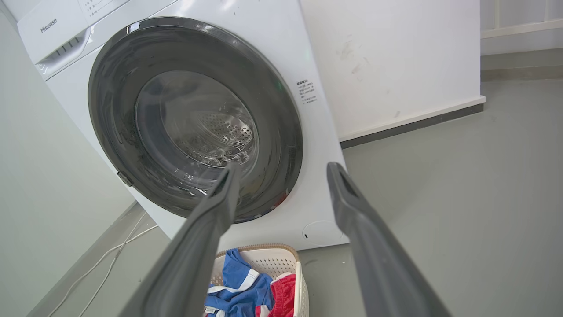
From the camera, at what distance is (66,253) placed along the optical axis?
0.983m

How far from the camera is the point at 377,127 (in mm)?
1057

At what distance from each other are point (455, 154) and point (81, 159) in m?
1.783

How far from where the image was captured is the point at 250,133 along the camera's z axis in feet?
1.773

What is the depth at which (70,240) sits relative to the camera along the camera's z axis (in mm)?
1010

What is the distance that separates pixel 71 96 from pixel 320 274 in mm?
790

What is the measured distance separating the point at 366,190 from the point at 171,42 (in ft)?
2.540

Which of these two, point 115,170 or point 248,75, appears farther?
point 115,170

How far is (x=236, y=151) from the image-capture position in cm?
57.4

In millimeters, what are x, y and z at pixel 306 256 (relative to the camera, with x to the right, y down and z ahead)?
(83, 321, 690)

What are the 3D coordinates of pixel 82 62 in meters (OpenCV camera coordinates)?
(-0.426, -0.200, 0.448)

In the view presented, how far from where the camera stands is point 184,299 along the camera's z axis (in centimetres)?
5.6

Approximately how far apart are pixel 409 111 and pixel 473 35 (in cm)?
36.5

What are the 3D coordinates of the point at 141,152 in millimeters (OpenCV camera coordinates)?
(-352, -8, 545)

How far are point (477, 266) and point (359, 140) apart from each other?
705mm

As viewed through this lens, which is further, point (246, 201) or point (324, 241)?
point (324, 241)

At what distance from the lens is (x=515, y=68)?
106.6cm

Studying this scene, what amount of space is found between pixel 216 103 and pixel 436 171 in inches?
31.37

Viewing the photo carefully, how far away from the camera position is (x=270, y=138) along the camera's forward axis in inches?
17.88

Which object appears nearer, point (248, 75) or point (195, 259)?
point (195, 259)

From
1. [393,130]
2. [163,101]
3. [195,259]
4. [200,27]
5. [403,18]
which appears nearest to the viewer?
[195,259]

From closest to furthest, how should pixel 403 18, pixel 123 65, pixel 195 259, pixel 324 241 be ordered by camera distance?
pixel 195 259 → pixel 123 65 → pixel 324 241 → pixel 403 18

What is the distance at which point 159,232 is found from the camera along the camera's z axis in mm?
1108
